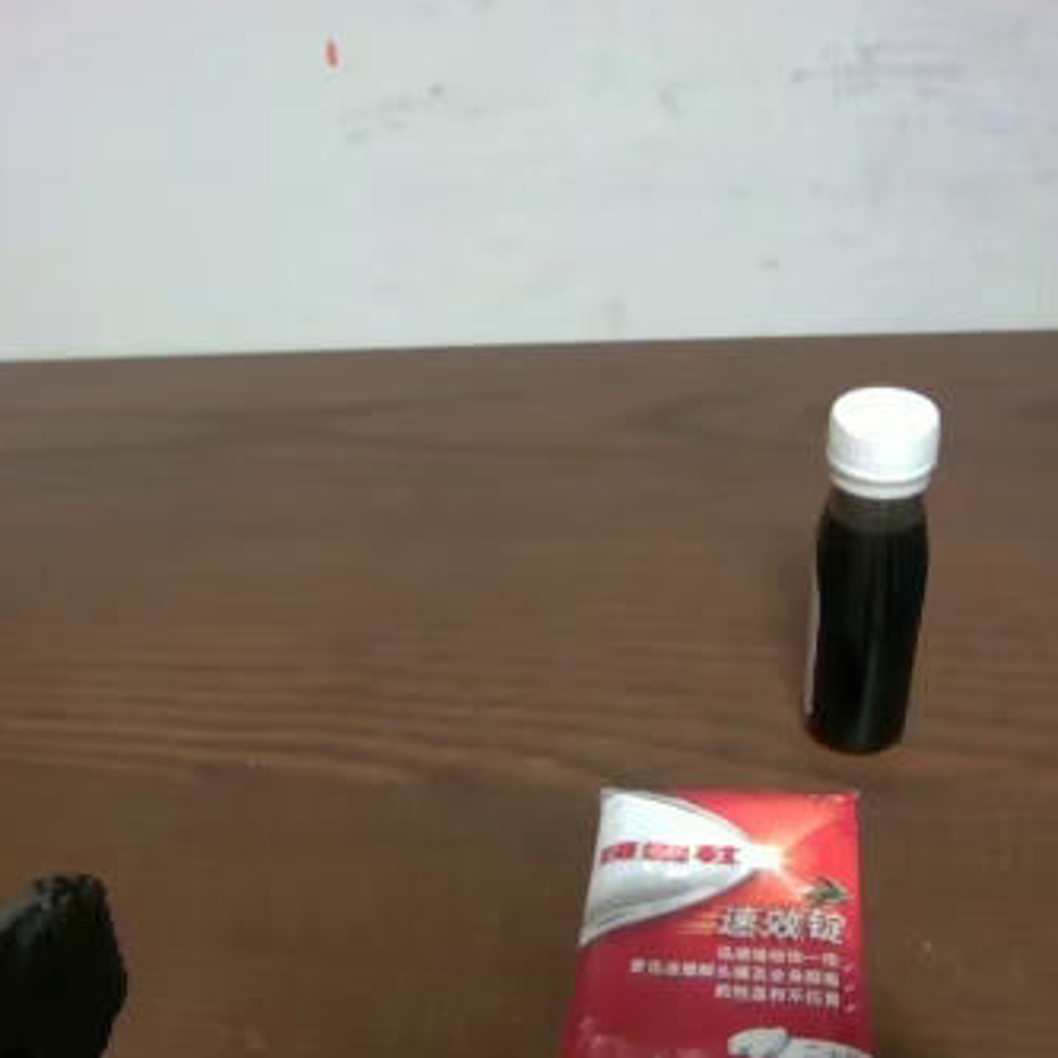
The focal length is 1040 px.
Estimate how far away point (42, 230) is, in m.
0.586
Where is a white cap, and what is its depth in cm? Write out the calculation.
Location: (881, 420)
Endpoints: (827, 443), (938, 443)
Apparent span = 938 - 827 = 111 px
True span: about 2.9 cm
Distance from the camera = focal length * true span / apparent span = 1040 * 2.9 / 111 = 27.2 cm
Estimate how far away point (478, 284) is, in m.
0.583
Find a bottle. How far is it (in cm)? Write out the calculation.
Location: (868, 535)
Endpoints: (813, 565), (927, 575)
Apparent span = sqrt((927 - 813)^2 + (575 - 565)^2) = 114 px
True span: about 3.2 cm
Distance from the camera = focal length * true span / apparent span = 1040 * 3.2 / 114 = 29.2 cm
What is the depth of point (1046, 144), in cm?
51.7
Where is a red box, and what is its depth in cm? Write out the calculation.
Location: (719, 1015)
Endpoints: (583, 957), (862, 957)
Apparent span = 862 - 583 = 279 px
True span: about 5.6 cm
Distance from the camera = focal length * true span / apparent span = 1040 * 5.6 / 279 = 20.9 cm
